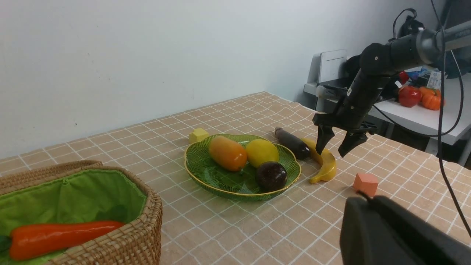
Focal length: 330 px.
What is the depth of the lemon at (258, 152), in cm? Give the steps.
True span ≈ 6.5 cm
Edge pixels: (247, 156), (276, 147)
Span in pixels = √((276 - 247)² + (156 - 147)²) = 30 px
Depth = focal length × true span / span in pixels = 330 × 6.5 / 30 = 71.5 cm
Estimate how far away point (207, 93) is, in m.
1.054
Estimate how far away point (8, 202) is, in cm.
42.3
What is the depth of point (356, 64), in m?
1.528
